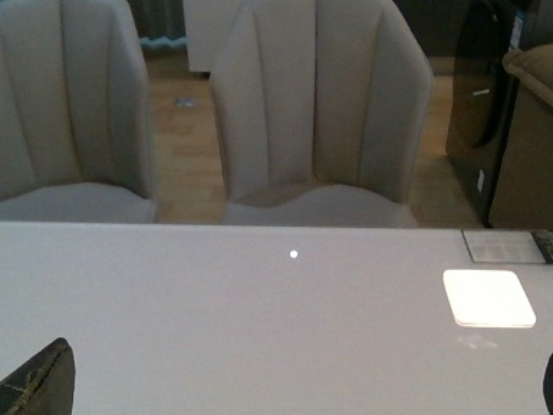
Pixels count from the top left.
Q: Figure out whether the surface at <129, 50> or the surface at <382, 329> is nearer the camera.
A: surface at <382, 329>
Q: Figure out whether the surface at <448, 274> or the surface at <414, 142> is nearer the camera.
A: surface at <448, 274>
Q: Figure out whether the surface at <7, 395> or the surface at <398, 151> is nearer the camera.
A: surface at <7, 395>
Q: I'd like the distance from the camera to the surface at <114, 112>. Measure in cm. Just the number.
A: 126.8
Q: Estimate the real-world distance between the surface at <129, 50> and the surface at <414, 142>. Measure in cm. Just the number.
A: 61.5
